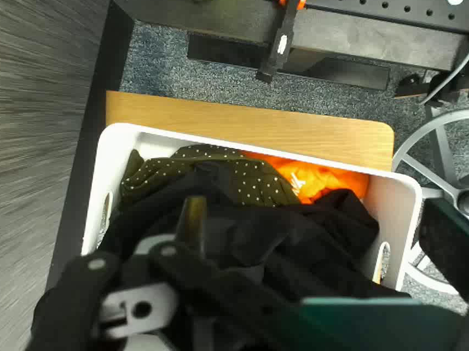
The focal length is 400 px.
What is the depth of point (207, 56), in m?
1.25
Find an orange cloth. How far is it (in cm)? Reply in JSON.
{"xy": [314, 179], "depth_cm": 57.3}
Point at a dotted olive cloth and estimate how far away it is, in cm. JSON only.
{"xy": [260, 186], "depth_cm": 55.9}
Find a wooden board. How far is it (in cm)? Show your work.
Pixel: (350, 141)
Edges: (106, 100), (392, 148)
Size in pixels = sqrt((392 - 106)^2 + (148 - 100)^2) = 290 px
Actual size ≈ 45.0 cm
Depth = focal length * actual size / size in pixels = 400 * 45.0 / 290 = 62.1 cm
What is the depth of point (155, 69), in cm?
129.5
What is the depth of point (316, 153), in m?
0.62
